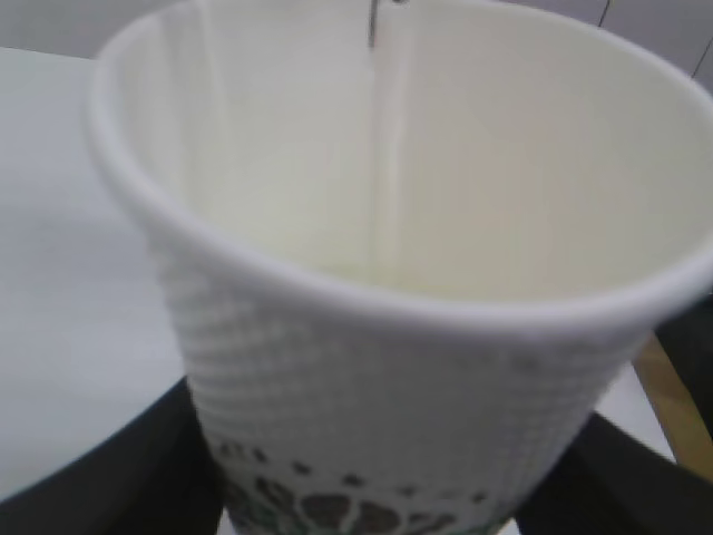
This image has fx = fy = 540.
Where along the depth axis is the spot at (36, 315), counting from the camera?
A: 9.5 centimetres
B: 14.1 centimetres
C: 21.0 centimetres
Answer: C: 21.0 centimetres
Check which of the spot at (16, 23) and the spot at (276, 507) is farther from the camera.
A: the spot at (16, 23)
B: the spot at (276, 507)
Answer: A: the spot at (16, 23)
nearer the camera? the spot at (198, 499) or the spot at (15, 153)
A: the spot at (15, 153)
B: the spot at (198, 499)
Answer: B: the spot at (198, 499)
